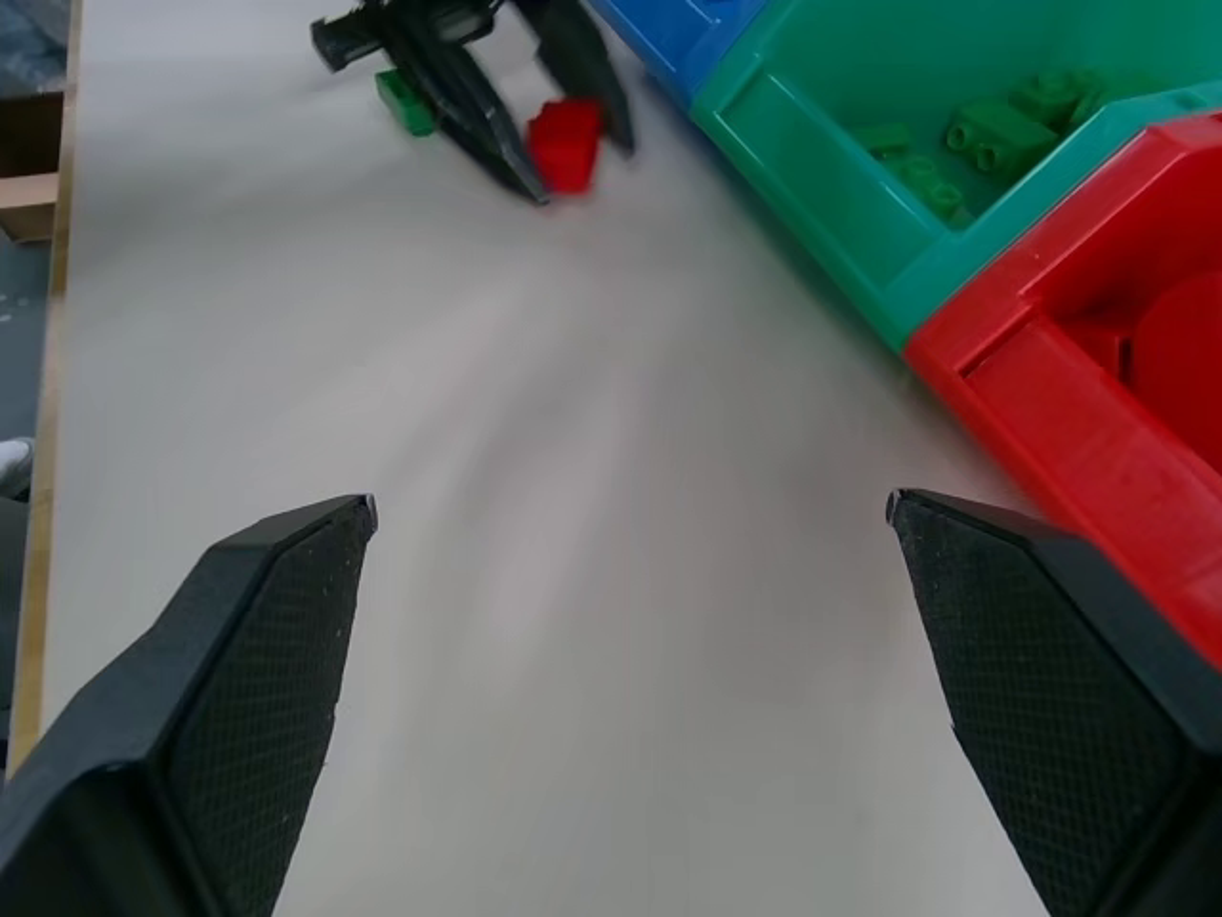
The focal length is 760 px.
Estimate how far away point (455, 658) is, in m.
0.167
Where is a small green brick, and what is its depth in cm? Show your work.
Pixel: (403, 100)
Edges: (377, 72), (431, 132)
Size in the image = √((431 − 377)² + (132 − 72)²) = 81 px
Actual size ≈ 3.0 cm
Distance = focal length × actual size ÷ size in the image = 760 × 3.0 ÷ 81 = 28.1 cm
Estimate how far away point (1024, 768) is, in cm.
7.3
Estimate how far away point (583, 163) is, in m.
0.261
